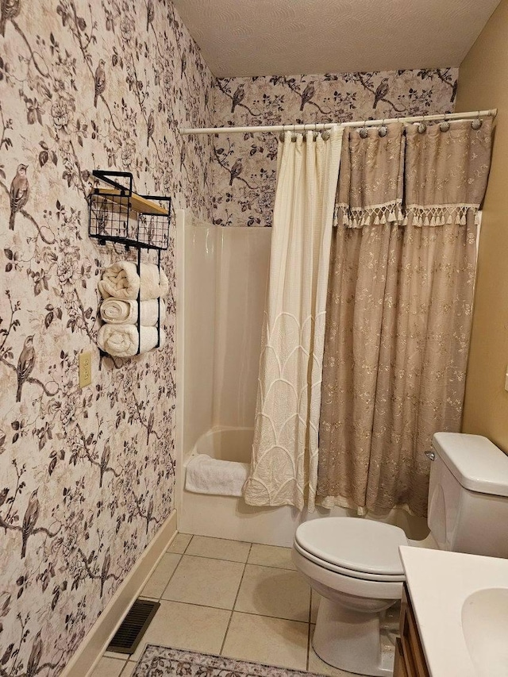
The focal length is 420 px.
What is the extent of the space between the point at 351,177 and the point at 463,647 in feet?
5.93

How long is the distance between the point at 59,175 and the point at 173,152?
0.99 meters

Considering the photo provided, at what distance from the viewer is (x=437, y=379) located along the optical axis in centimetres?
201

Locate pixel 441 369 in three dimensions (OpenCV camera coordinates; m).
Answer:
(0.89, 0.15, 2.02)

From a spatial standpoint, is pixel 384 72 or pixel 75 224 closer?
pixel 75 224

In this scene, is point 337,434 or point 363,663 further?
point 337,434

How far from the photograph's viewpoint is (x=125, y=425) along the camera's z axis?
1.72m

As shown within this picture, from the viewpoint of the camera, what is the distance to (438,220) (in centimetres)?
195

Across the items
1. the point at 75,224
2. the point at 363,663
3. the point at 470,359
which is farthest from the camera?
the point at 470,359

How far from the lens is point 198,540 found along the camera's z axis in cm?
232

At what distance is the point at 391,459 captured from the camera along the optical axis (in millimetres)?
2107

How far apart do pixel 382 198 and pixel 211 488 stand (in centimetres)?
172

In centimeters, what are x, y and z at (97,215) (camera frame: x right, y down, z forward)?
(-53, -41, 143)

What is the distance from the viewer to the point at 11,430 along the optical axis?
3.53 ft

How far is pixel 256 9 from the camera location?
6.57 ft

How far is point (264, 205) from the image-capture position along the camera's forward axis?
274cm

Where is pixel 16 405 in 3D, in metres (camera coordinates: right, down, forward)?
(-0.61, 0.17, 1.09)

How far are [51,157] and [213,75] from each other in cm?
189

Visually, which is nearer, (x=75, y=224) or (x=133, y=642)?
(x=75, y=224)

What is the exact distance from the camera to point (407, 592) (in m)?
1.00

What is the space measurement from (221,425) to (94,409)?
154 centimetres

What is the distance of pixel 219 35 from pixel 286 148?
0.77 m

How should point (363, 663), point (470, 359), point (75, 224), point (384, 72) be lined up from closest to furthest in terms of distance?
point (75, 224) < point (363, 663) < point (470, 359) < point (384, 72)
